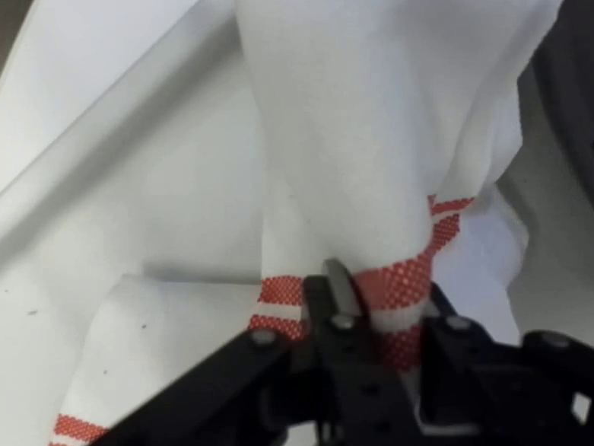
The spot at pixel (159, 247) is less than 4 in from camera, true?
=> No
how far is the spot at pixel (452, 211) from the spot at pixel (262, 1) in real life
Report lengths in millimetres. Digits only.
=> 87
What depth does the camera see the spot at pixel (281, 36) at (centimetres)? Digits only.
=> 13.9
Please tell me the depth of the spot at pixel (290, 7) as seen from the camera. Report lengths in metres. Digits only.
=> 0.136
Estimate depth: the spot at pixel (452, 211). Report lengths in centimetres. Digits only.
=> 17.9
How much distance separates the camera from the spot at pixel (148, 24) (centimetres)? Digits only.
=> 22.5
